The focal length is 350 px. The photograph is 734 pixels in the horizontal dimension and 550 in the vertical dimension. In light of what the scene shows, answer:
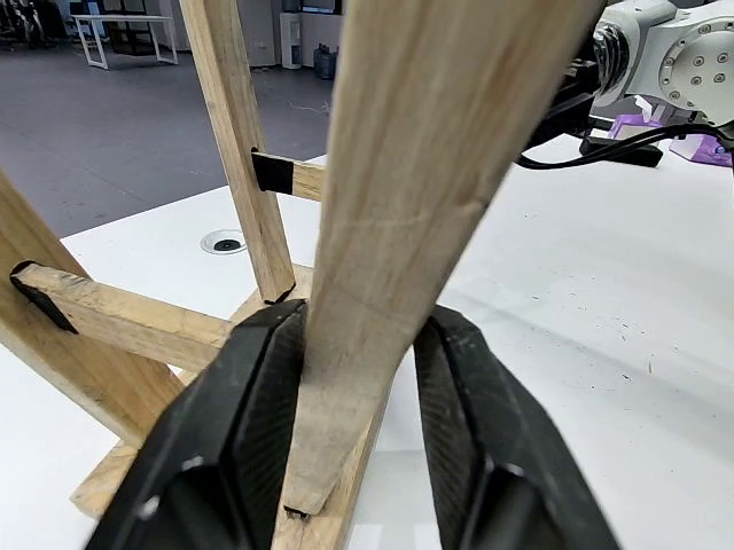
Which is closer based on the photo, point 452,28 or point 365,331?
point 452,28

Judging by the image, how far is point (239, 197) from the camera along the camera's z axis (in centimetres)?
21.5

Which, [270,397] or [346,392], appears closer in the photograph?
[270,397]

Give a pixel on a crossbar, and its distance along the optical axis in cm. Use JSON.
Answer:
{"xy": [126, 321], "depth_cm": 10.9}

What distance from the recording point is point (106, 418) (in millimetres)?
158

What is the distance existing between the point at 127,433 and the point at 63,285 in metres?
0.095

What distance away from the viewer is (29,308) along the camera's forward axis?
0.116m

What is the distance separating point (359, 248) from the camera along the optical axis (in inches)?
2.55

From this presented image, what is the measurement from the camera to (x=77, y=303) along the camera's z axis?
0.110 metres

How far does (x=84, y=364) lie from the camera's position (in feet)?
0.444

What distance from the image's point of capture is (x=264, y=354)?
0.220 feet

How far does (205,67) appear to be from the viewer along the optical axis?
167mm

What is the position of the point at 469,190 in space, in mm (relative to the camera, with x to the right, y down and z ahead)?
(17, -17, 58)

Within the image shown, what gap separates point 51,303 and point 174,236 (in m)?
0.354

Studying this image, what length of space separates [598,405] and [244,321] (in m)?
0.299

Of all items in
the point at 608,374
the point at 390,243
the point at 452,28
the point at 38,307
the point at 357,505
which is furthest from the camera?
the point at 608,374

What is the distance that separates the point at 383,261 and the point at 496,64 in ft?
0.113

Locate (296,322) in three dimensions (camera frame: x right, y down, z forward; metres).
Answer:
(-0.018, 0.007, 0.084)
